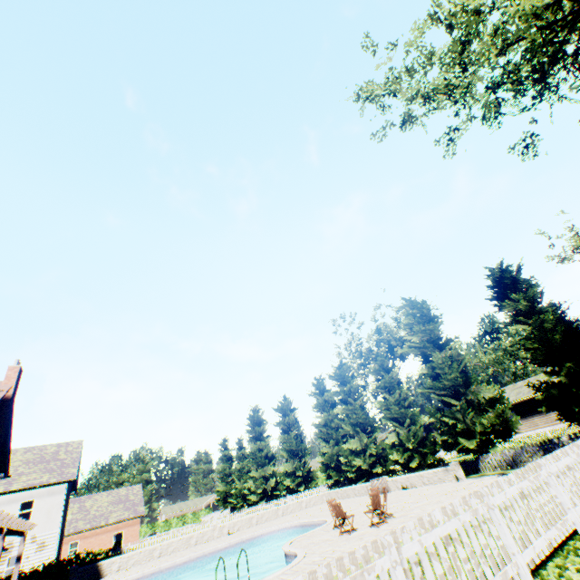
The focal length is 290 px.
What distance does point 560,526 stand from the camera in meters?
5.79

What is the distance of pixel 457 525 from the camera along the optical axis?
464cm

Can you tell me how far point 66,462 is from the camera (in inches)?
1121

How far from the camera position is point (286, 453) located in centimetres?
3547

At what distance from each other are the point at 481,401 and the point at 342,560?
2177cm

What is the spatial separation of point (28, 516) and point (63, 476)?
34.0 feet

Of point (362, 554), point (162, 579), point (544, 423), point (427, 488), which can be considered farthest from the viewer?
point (544, 423)

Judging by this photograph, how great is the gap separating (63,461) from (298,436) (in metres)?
25.0

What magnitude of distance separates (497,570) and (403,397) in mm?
23048

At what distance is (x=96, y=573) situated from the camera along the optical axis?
1856 centimetres

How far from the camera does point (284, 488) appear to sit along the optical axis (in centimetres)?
3369

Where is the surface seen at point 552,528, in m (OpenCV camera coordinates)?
(5.10, 4.64, 5.64)

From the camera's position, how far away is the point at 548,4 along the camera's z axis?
1212 centimetres

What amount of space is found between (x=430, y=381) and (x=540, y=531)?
19.2m

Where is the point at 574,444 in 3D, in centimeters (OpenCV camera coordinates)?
(786, 427, 802)

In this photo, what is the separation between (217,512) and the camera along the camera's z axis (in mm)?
57812

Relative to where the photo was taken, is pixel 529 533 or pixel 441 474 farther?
pixel 441 474

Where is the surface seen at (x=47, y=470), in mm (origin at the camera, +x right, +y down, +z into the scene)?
(-22609, 16862, 27047)

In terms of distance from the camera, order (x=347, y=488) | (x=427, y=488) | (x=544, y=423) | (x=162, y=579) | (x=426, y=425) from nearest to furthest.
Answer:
(x=162, y=579)
(x=427, y=488)
(x=347, y=488)
(x=544, y=423)
(x=426, y=425)

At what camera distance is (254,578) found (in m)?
18.3

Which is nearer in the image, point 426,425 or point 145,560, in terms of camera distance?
point 145,560

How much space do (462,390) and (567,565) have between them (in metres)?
18.9

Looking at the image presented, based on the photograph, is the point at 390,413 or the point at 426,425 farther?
the point at 426,425
